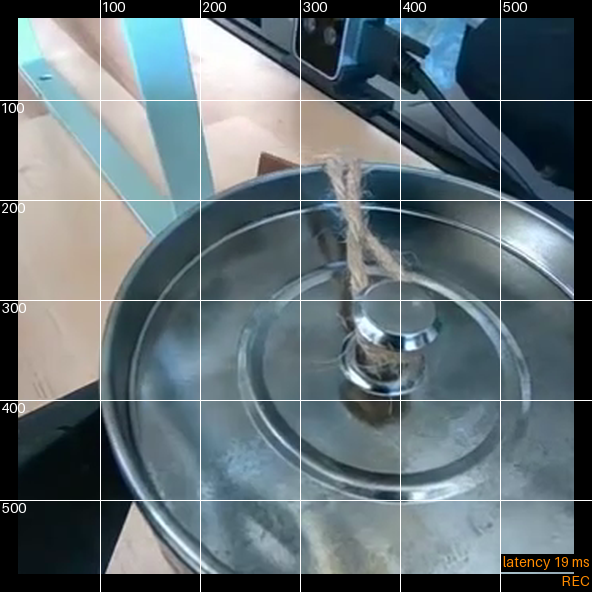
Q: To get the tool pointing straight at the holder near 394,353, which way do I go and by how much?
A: 0.5 cm to the right, 2.1 cm up
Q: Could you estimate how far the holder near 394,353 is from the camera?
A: 8.1 cm
